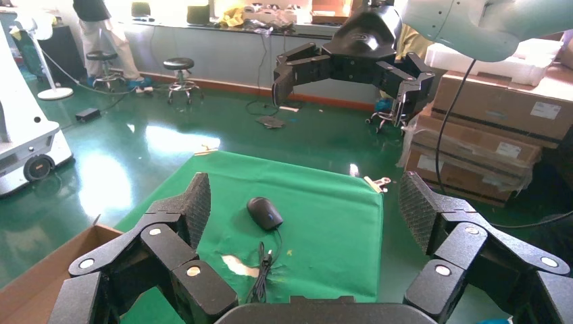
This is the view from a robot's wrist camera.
Find the difference in distance from the camera, point x=415, y=202 versus point x=136, y=263. Measure in centimeters. Number only.
=> 4.0
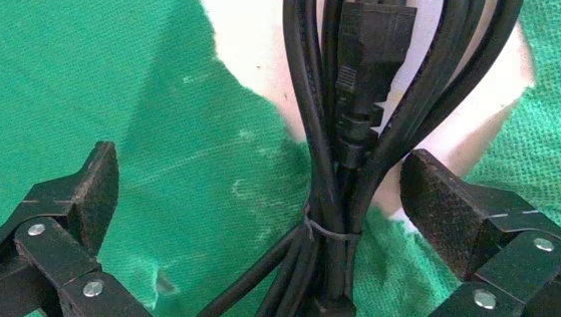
Find the difference in distance from the camera, point x=332, y=82 versus point x=54, y=269. Measure in centimeters. Number only.
=> 4.3
